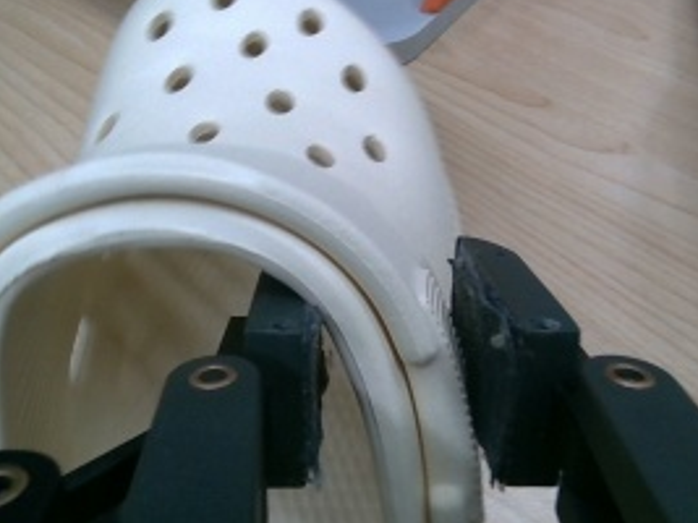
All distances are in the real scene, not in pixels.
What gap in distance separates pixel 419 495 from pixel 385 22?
18.9cm

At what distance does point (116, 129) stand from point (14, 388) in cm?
4.8

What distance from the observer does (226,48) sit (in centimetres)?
11.4

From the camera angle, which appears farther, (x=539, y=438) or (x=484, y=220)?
(x=484, y=220)

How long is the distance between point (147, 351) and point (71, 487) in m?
0.11

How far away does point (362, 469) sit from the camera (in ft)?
0.51

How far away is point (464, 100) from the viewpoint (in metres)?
0.22

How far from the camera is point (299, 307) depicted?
0.266 ft

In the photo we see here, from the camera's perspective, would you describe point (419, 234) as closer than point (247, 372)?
No

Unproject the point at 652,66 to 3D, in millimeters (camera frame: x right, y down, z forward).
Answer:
(120, -77, 224)

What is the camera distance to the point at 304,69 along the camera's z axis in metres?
0.12

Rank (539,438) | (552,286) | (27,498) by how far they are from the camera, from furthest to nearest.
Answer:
(552,286)
(539,438)
(27,498)

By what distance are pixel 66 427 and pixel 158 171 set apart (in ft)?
0.29

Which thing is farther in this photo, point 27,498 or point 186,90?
point 186,90

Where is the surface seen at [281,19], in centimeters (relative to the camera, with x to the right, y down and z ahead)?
(-1.5, -5.4, 12.6)

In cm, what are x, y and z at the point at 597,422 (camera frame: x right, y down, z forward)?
(2.8, 1.8, 6.5)

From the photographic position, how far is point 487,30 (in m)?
0.23

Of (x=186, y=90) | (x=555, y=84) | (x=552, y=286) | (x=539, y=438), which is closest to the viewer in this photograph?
(x=539, y=438)

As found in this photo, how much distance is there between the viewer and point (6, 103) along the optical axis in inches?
8.72

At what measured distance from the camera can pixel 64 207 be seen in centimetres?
7.7

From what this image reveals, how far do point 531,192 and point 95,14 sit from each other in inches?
7.87

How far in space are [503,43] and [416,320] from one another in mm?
186

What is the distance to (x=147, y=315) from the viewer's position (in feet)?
0.58
